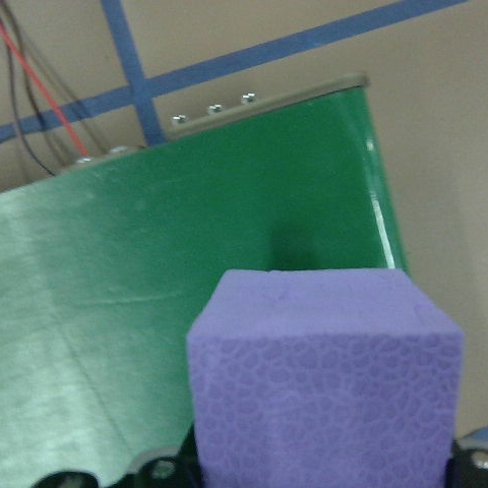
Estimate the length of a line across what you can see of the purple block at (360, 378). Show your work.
Real span ≈ 6.1 cm
Endpoints: (191, 378), (459, 378)
Apparent span = 459 − 191 = 268 px
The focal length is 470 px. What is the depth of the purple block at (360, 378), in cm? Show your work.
Distance from the camera = focal length × real span / apparent span = 470 × 6.1 / 268 = 10.7 cm
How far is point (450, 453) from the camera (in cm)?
11.5
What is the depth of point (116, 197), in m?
0.181
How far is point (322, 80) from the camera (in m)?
0.244
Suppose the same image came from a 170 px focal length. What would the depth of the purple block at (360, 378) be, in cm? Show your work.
Distance from the camera = focal length × real span / apparent span = 170 × 6.1 / 268 = 3.9 cm
